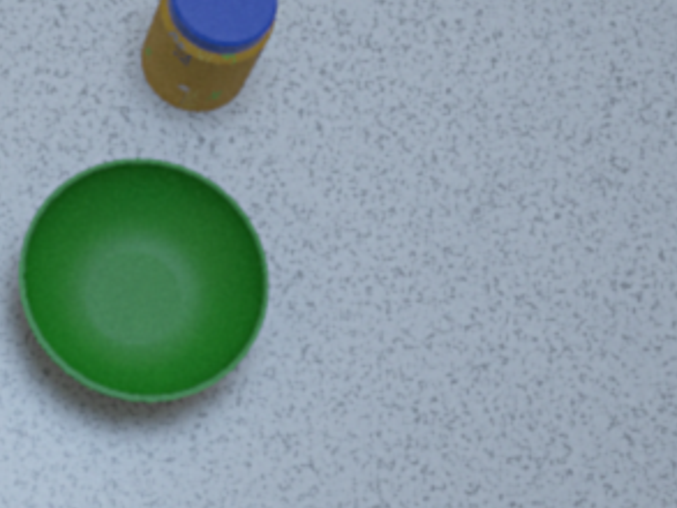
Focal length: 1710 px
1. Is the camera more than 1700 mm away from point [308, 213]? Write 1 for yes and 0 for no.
0
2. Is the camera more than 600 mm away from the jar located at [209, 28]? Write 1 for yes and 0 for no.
1
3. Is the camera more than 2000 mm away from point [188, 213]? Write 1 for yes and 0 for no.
0
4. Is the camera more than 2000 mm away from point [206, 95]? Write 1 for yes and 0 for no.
0
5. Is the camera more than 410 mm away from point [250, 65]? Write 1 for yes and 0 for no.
1
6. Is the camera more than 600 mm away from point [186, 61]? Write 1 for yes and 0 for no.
1
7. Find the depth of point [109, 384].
Approx. 971 mm
